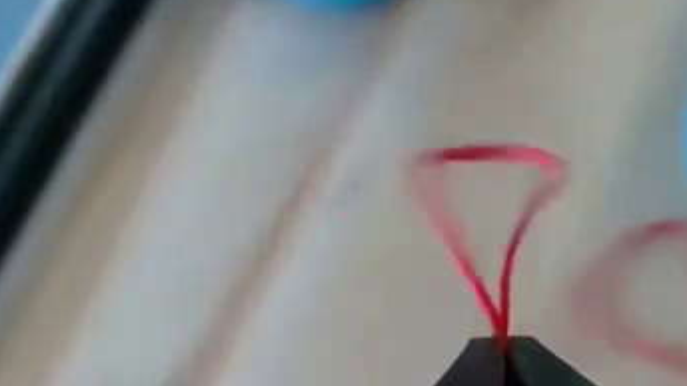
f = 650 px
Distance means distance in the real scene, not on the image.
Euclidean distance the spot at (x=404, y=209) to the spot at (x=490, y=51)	0.065 meters
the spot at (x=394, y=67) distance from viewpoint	0.241 meters
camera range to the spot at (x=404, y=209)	0.226 meters
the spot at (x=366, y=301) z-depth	0.221 meters
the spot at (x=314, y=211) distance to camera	0.235 meters
